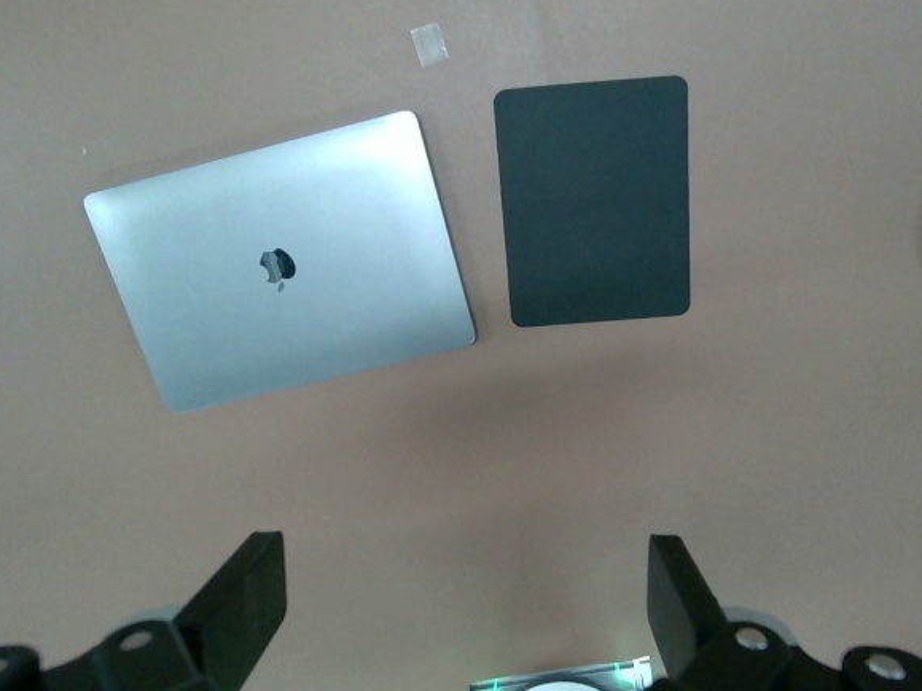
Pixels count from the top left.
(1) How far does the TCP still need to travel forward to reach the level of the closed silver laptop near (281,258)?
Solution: about 15.2 inches
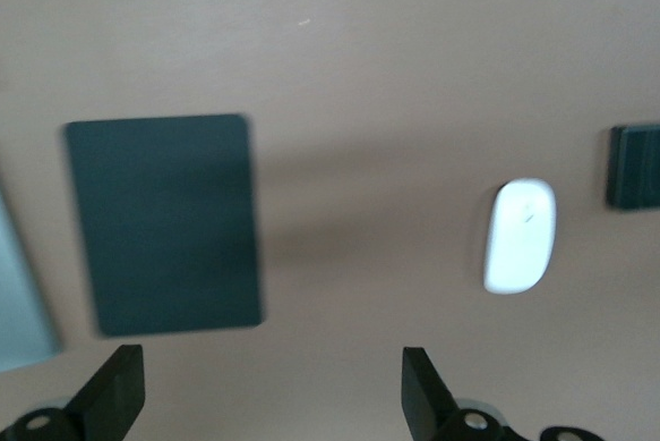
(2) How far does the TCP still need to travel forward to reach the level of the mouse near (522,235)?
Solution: about 10.1 inches
